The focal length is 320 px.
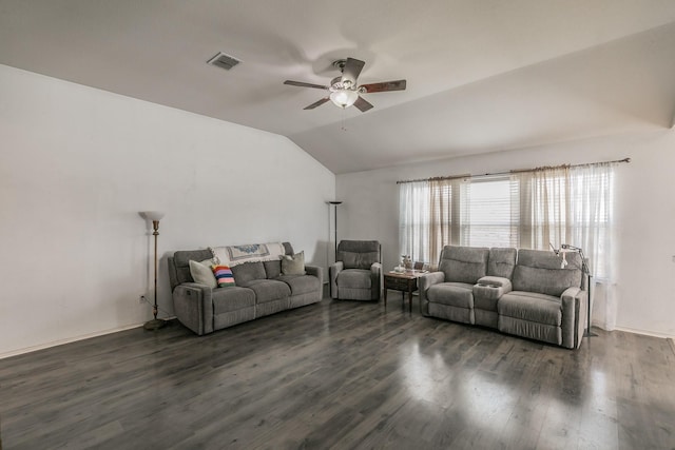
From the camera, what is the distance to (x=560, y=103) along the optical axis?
11.7 ft

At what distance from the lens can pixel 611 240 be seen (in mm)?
3912

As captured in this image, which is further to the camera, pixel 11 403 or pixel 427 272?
pixel 427 272

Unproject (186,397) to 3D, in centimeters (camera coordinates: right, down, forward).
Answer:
(-116, 133, 242)

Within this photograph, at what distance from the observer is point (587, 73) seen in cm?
309

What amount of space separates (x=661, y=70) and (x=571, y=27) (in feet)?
3.98

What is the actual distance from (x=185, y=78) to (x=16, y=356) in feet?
10.9

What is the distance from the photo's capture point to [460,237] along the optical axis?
5.21m

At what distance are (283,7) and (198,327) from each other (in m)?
3.34

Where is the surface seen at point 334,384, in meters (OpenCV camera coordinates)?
(-0.02, 1.32, 2.62)

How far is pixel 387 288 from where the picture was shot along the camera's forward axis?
16.5 feet

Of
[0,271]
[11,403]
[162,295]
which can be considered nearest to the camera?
[11,403]

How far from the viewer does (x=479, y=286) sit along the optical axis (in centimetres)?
404

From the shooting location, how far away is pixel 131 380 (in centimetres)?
269

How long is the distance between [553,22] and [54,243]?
5174 millimetres

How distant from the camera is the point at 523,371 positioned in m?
2.84

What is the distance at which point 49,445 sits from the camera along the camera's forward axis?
1.91 meters

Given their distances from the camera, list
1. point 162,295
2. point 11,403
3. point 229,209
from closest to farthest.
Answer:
point 11,403, point 162,295, point 229,209

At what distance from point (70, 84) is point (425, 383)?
4828 mm

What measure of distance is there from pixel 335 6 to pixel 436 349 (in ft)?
10.7

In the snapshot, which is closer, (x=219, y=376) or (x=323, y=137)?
(x=219, y=376)

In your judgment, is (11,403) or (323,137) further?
(323,137)

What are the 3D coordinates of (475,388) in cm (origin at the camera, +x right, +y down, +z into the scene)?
(111, 132, 255)
